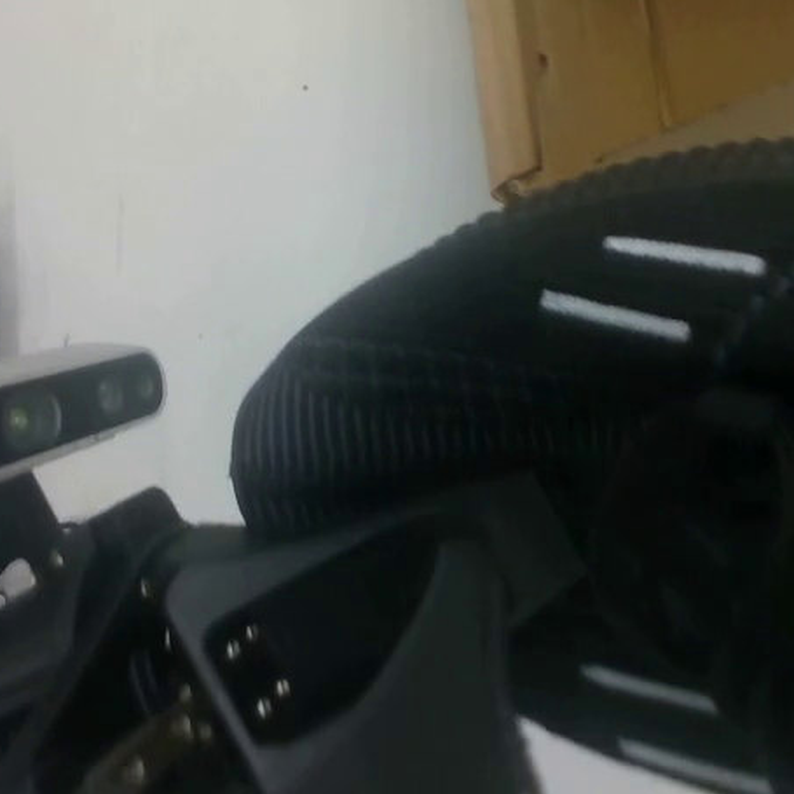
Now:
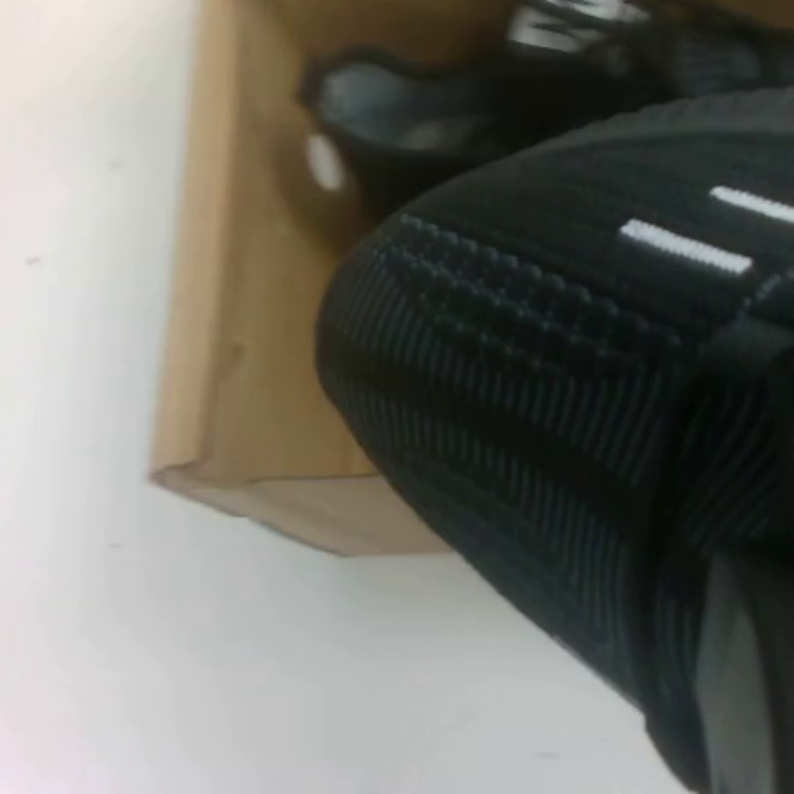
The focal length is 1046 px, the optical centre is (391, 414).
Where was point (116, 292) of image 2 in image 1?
[378, 97]
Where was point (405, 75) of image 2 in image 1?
out of view
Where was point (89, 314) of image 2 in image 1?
[360, 128]
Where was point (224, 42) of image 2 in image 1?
out of view
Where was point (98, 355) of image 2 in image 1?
[379, 162]
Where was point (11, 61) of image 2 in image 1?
out of view
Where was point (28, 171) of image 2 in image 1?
[264, 16]
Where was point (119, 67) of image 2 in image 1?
out of view
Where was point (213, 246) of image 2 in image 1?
out of view
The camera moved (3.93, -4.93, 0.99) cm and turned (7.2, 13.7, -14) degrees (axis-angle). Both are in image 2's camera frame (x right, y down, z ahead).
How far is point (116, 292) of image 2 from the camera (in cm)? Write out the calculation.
In image 1: (378, 97)
Lens distortion: small
Corrected for the turn = (378, 97) rotated by (-7.2, -13.7, 14) degrees = (191, 205)
Disparity in y = 205 - 292 = -87 px
Pixels from centre = 205 - 414 = -209 px
Depth = (focal length * move down - pixels from centre * move ahead) / disparity = (1046 * (-4.93) - (-209) * 0.99) / (-87) = (-5156.78 - (-206.91)) / (-87) = -4949.87 / (-87) = 56.9 cm
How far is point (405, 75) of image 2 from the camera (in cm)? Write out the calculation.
In image 1: out of view, so can't triangulate
Estimated depth ≈ 40.1 cm
